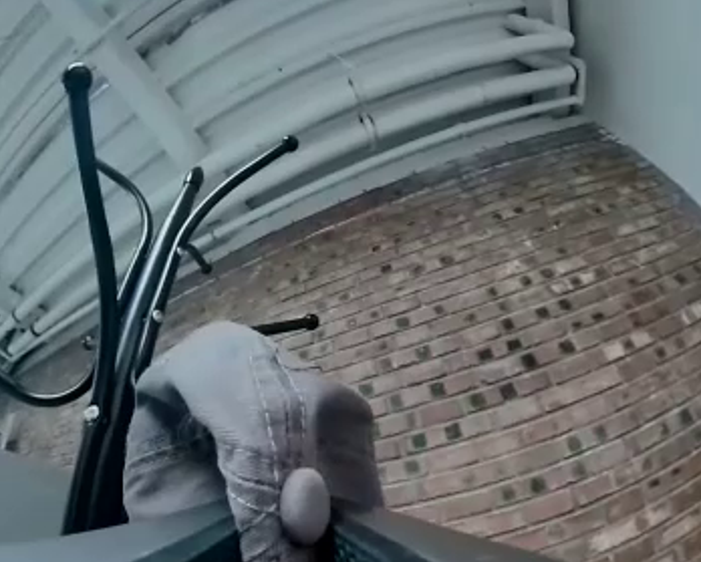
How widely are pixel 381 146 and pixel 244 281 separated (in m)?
0.827

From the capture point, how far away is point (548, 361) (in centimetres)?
74.9

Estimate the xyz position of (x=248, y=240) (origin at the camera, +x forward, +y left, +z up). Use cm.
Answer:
(144.6, 49.1, 20.8)

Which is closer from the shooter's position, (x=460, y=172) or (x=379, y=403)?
(x=379, y=403)

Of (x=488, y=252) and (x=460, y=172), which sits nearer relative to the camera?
(x=488, y=252)

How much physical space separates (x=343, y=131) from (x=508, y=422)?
47.06 inches

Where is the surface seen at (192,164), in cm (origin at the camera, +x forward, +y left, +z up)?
(123.7, 68.5, 55.1)

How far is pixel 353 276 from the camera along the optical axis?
3.619 ft

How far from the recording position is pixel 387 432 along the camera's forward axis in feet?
2.395

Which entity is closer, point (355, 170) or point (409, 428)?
point (409, 428)

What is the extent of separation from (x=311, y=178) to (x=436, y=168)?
0.568m

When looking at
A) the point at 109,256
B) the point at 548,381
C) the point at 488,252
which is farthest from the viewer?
the point at 488,252

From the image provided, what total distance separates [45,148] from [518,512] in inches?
91.49

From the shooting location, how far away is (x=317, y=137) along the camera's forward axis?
127.2cm

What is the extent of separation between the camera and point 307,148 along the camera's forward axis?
4.126 ft

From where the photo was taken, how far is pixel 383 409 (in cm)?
76.9

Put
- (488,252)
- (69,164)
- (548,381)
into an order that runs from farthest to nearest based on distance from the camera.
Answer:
(69,164) → (488,252) → (548,381)

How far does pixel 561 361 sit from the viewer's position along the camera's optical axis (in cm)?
74.0

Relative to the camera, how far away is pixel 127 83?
0.934 metres

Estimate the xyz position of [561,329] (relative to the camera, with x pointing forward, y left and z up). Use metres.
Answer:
(0.796, -0.596, -0.115)

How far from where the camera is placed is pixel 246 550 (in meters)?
0.071

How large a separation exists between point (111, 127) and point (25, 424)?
187.2 cm

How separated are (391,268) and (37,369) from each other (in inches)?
95.93
